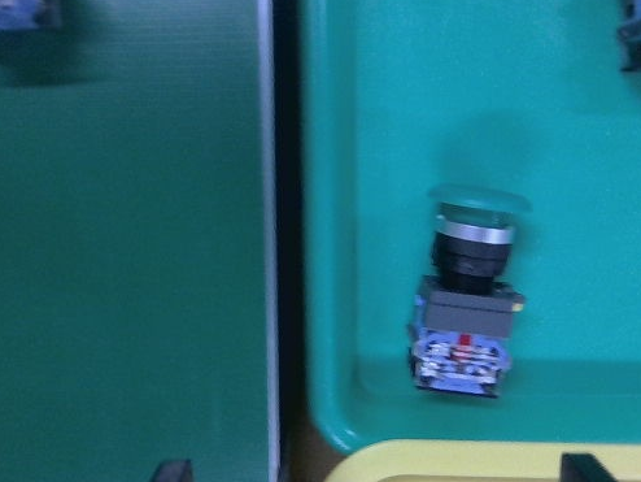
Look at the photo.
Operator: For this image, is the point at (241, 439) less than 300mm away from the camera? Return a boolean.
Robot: true
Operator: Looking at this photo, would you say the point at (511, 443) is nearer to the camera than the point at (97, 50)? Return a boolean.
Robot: false
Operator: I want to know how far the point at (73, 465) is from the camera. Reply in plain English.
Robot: That's 191mm.
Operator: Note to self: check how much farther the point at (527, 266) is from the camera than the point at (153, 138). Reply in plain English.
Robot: About 72mm further away.
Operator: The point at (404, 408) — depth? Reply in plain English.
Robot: Approximately 252mm.
